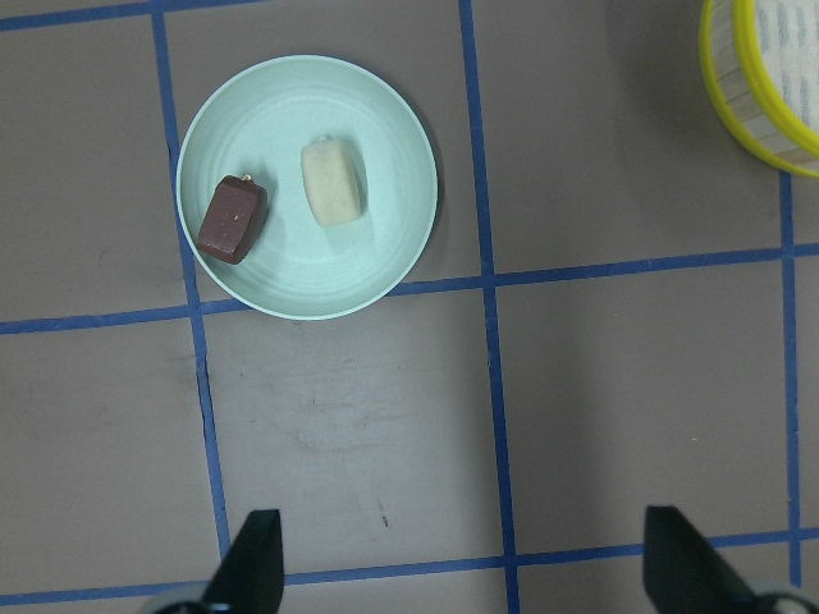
Q: Forward gap along the approach axis between gripper tips and the cream bun seen at [333, 184]? Tell me briefly.
A: Approx. 286 mm.
Q: In which lateral direction, left or right, does the brown bun seen at [233, 219] sit relative to the gripper? Tell me briefly.
A: Hmm, left.
Q: Distance the end effector must still advance to come level with the brown bun seen at [233, 219]? Tell me briefly.
A: I'd say 286 mm.
Q: How big a vertical shift, in the tool frame, aims the gripper at the cream bun seen at [333, 184]? Tell me briefly.
A: Around 119 mm up, I think.
